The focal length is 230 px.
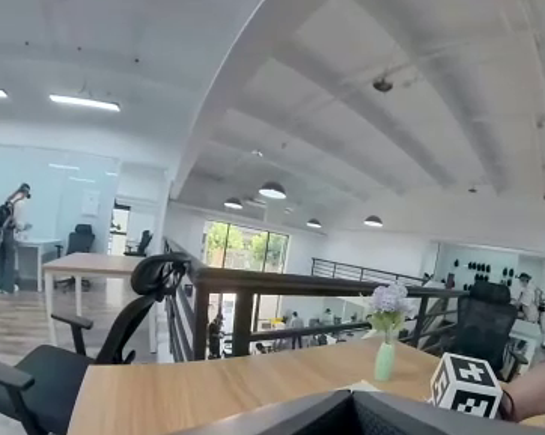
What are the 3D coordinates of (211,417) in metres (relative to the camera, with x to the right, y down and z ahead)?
(-0.160, 0.391, 0.372)

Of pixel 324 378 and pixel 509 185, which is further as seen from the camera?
pixel 509 185

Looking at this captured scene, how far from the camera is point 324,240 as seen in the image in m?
7.01

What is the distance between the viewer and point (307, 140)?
4826 millimetres

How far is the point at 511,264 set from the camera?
3.21 metres

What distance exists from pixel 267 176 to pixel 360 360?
6706mm

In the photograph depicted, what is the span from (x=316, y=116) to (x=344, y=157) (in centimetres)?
127.0

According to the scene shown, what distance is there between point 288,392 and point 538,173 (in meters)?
5.58

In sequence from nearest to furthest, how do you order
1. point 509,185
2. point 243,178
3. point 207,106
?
1. point 207,106
2. point 509,185
3. point 243,178

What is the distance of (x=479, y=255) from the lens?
3.88 meters

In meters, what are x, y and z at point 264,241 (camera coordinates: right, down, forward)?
(-0.247, 0.672, 6.674)

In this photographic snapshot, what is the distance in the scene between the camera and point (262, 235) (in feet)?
22.01

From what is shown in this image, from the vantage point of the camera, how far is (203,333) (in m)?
0.72

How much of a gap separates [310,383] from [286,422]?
60.4cm

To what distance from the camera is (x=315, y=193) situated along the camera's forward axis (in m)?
7.23

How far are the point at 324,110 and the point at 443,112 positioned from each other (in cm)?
200.0

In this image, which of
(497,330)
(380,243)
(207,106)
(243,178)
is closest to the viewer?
(497,330)

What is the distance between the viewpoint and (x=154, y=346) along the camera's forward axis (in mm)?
1925

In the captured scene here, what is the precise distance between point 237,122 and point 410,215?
4.68 meters

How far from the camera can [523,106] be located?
72.88 inches

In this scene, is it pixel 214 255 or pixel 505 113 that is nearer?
pixel 505 113

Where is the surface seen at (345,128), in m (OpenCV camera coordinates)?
(1.315, -1.791, 4.375)

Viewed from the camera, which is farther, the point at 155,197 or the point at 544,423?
the point at 155,197
